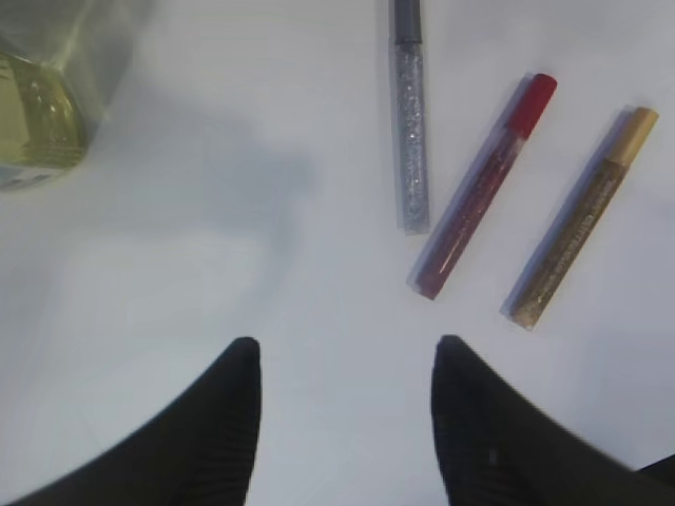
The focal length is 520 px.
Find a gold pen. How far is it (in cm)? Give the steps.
Location: (538, 292)
Endpoints: (518, 324), (648, 109)
Span in pixels = sqrt((648 - 518)**2 + (324 - 109)**2) = 251 px
Real span ~ 12.9 cm
Depth = focal length * real span / span in pixels = 520 * 12.9 / 251 = 26.7 cm
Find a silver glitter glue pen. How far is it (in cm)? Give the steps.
Location: (413, 200)
Endpoints: (397, 117), (425, 116)
Span in pixels = sqrt((425 - 397)**2 + (117 - 116)**2) = 28 px
Real span ~ 1.4 cm
Depth = focal length * real span / span in pixels = 520 * 1.4 / 28 = 26.0 cm
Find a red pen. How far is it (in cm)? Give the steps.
Location: (450, 242)
Endpoints: (420, 293), (546, 76)
Span in pixels = sqrt((546 - 420)**2 + (293 - 76)**2) = 251 px
Real span ~ 13.0 cm
Depth = focal length * real span / span in pixels = 520 * 13.0 / 251 = 26.9 cm
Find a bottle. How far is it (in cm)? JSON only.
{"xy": [64, 47], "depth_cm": 27.7}
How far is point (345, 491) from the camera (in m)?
0.301
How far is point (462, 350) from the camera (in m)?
0.109
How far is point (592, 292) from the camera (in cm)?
28.8
